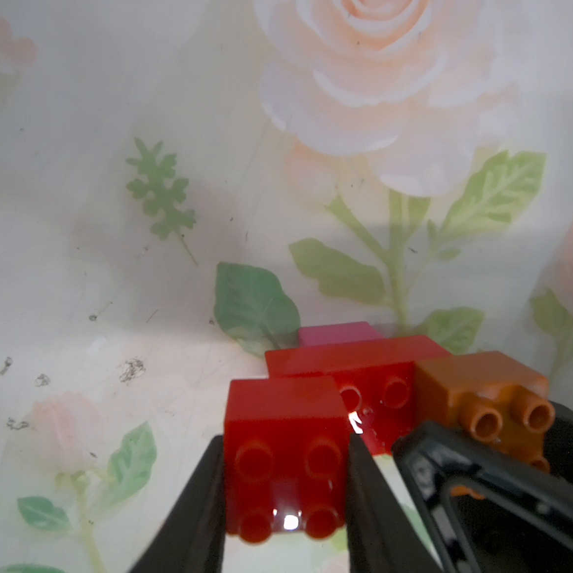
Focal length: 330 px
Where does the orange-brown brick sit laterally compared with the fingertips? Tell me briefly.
Something like 2.2 in to the right.
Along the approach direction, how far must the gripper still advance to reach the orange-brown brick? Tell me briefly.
0.3 in more.
